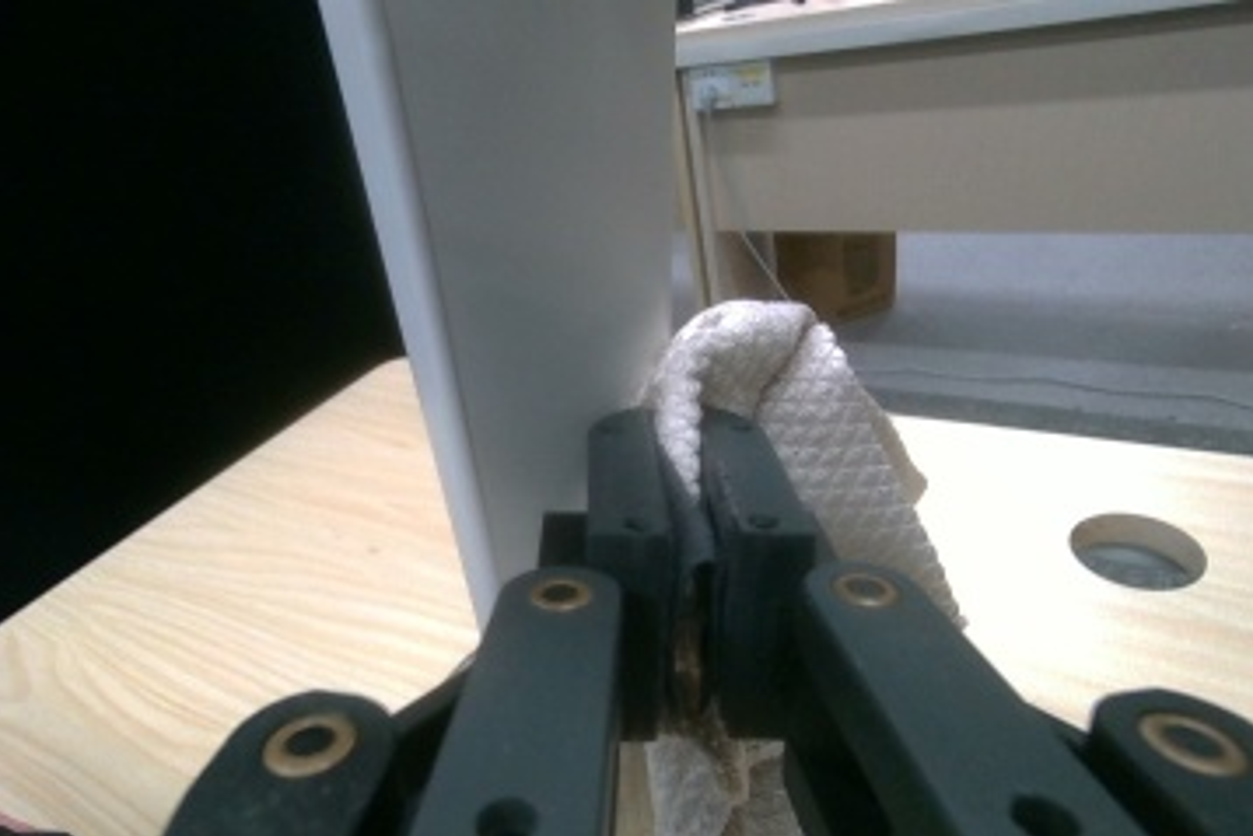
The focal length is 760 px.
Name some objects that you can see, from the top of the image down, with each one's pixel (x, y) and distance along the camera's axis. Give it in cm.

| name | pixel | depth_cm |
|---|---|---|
| white power outlet | [733, 85] | 148.4 |
| brown cardboard box | [841, 278] | 185.0 |

